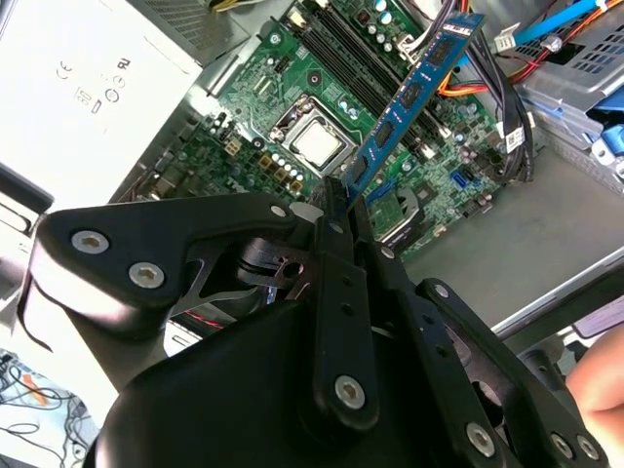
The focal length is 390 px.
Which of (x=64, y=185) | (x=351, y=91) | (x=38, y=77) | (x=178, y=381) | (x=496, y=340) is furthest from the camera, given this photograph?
(x=351, y=91)

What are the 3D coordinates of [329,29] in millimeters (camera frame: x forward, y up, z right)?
(292, 153, 14)

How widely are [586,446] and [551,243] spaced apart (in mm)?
239

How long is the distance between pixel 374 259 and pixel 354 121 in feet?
0.76

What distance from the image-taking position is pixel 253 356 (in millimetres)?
73

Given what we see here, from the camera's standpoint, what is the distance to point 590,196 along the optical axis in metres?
0.28

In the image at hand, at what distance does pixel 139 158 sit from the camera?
207 mm

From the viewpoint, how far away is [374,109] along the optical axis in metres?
0.33

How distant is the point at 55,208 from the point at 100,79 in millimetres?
85

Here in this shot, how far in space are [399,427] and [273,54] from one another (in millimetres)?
298

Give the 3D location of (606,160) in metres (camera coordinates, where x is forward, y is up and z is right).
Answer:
(0.197, 0.036, 0.153)

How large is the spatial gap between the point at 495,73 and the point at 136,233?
0.834ft

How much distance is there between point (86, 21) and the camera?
6.70 inches

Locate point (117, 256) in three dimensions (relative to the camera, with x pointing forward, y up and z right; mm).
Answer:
(75, -5, -38)

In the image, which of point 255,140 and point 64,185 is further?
point 255,140

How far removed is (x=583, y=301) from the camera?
0.23 metres

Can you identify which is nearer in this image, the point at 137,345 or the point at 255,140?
the point at 137,345

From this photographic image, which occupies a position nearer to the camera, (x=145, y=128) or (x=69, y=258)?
(x=69, y=258)

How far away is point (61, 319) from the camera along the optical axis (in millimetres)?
71

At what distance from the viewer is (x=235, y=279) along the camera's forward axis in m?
0.12

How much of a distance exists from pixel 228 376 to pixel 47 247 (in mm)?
41

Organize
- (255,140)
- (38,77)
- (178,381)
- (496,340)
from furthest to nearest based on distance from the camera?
(255,140)
(38,77)
(496,340)
(178,381)

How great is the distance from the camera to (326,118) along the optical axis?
32.9 cm
